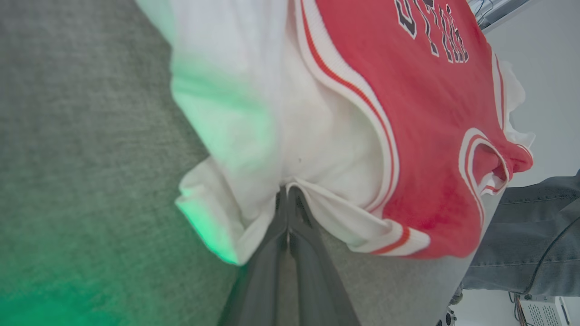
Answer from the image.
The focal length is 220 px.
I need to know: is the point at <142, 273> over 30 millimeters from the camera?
yes
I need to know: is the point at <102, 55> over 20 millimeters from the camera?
yes
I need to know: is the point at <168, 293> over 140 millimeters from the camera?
no
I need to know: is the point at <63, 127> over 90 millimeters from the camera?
no
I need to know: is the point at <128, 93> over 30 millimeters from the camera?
yes
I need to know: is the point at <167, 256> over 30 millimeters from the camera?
yes
